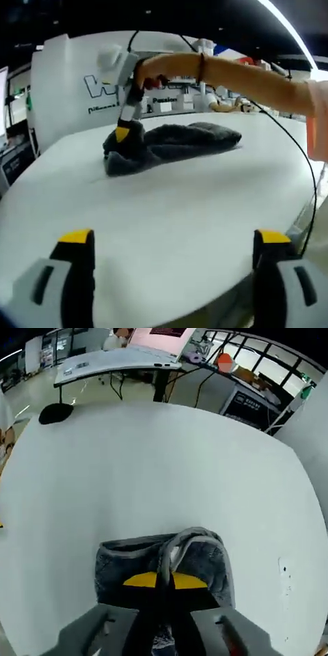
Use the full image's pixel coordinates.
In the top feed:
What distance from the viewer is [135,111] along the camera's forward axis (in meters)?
0.268

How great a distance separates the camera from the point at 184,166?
29.3cm

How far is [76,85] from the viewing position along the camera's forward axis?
76.50 inches

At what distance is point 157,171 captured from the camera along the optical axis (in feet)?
0.930

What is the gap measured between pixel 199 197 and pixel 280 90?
0.245 metres

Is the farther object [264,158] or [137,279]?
[264,158]

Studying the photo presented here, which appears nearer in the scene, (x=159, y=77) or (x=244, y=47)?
(x=159, y=77)

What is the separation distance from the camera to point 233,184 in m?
0.215

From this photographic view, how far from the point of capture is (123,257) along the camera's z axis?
0.388ft

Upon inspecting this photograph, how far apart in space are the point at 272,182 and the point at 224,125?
57.2cm

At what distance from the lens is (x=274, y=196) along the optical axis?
167 millimetres

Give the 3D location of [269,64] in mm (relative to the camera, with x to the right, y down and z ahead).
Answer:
(3568, -3581, 3238)

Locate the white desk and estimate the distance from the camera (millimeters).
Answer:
(171, 228), 151 millimeters

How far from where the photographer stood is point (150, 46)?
7.547ft

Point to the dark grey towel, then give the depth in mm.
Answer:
(168,143), 313 mm

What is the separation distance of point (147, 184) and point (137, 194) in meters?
0.029

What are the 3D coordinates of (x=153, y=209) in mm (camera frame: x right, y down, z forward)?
(-14, 58, 184)

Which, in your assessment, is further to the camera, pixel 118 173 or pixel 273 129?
pixel 273 129

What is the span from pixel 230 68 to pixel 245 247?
262mm
